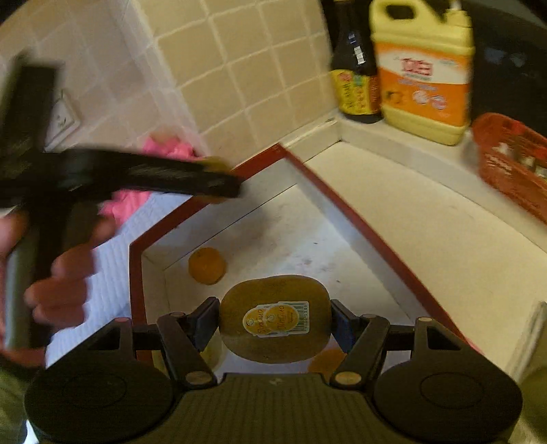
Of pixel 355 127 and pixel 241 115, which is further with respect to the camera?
pixel 355 127

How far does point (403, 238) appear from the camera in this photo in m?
0.291

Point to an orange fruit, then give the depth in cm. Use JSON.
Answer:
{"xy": [207, 265], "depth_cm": 27.5}

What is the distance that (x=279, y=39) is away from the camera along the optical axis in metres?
0.288

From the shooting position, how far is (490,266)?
0.751ft

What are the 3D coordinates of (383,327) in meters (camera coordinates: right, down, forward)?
(0.039, 0.031, 0.084)

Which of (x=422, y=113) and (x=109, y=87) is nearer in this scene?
(x=422, y=113)

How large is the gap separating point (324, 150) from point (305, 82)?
0.437 feet

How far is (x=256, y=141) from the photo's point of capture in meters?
0.378

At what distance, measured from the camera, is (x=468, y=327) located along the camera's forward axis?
0.659 feet

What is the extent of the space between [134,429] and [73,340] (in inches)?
16.43

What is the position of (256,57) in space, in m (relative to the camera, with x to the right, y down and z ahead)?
(-0.027, -0.257, 0.293)

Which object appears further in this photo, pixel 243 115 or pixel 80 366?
pixel 243 115

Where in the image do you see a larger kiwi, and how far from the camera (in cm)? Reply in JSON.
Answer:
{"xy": [275, 319], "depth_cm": 11.3}

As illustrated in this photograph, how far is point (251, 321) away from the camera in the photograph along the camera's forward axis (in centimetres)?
11.5

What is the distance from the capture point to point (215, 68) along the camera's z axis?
27.4cm

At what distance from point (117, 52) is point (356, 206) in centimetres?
49.8

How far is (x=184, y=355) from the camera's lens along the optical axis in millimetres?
66

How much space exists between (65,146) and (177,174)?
42.1 centimetres
